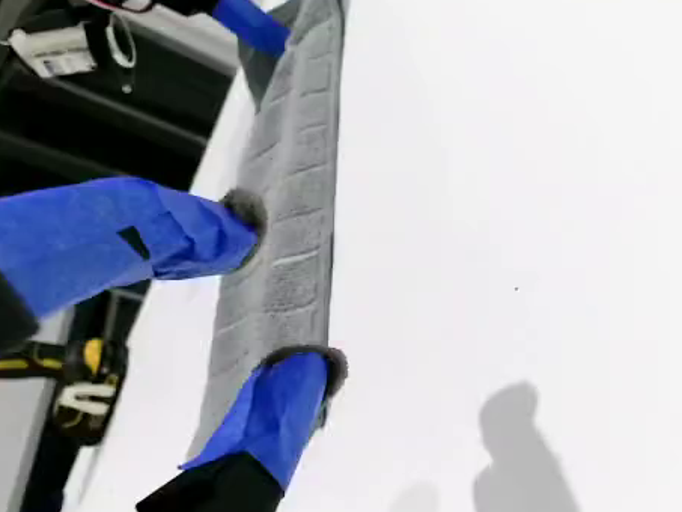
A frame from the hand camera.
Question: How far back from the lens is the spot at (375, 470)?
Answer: about 0.20m

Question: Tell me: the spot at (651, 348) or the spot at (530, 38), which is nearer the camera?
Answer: the spot at (651, 348)

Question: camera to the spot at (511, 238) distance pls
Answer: about 0.17m

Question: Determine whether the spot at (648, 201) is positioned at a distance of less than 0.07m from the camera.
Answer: nope

